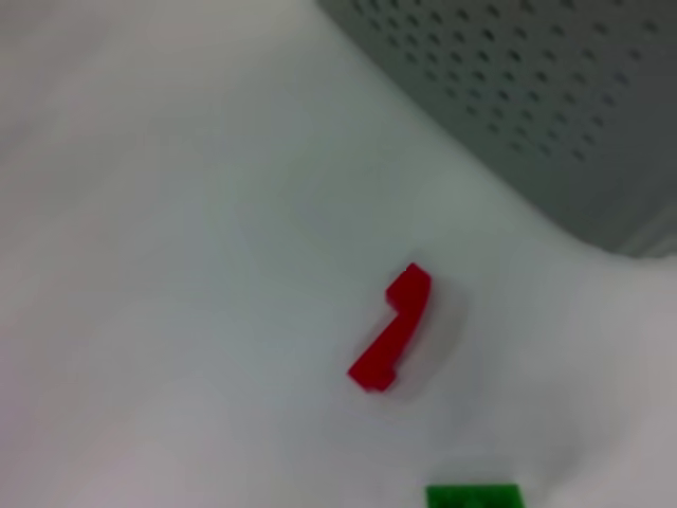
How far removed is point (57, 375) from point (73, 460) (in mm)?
34

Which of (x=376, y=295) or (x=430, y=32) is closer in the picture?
(x=430, y=32)

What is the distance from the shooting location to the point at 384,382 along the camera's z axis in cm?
23.0

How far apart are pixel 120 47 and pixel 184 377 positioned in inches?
6.24

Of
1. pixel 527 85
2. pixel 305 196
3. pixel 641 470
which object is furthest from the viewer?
pixel 305 196

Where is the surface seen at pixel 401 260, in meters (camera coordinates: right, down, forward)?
(0.022, 0.002, 0.254)

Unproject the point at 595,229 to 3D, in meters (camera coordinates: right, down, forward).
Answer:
(0.087, -0.009, 0.225)

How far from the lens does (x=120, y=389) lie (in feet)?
0.81

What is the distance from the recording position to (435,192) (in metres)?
0.26

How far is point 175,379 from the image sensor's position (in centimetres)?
24.6

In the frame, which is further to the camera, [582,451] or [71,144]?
[71,144]

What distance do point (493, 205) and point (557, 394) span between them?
0.250ft

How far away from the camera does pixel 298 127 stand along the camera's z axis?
278 mm

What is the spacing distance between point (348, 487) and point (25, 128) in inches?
8.22

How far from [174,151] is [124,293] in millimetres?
65

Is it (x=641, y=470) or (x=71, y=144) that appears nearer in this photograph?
(x=641, y=470)

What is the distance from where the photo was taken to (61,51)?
301mm

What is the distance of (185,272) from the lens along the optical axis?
26.0 cm

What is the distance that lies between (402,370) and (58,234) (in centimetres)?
15.4

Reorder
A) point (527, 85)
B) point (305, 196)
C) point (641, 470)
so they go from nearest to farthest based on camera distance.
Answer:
point (527, 85) < point (641, 470) < point (305, 196)

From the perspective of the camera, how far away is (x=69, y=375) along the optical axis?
0.25 meters

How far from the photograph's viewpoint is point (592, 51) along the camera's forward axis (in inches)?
6.06

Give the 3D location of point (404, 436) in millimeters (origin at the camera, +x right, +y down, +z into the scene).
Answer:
(22, 65, 232)
